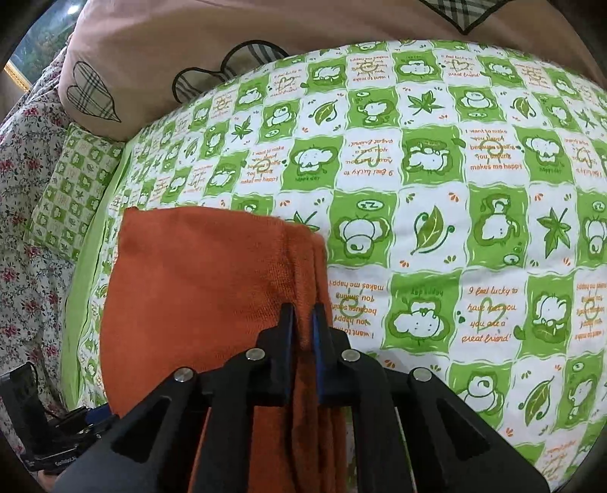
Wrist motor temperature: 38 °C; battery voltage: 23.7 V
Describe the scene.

A folded rust-orange cloth lies on a green-and-white checked fabric printed with cartoon animals, leaves and text. Dark gripper jaws reach in from the bottom and are at the cloth's edge. Behind are a tan fabric with plaid hearts, a small patterned cushion and a floral fabric.

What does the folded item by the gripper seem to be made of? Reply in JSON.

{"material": "fabric"}

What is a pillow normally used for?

It is normally used to support the head while resting or sleeping.

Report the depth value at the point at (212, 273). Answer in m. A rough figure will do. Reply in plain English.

Approximately 0.13 metres.

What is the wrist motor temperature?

The wrist motor temperature is 38 °C.

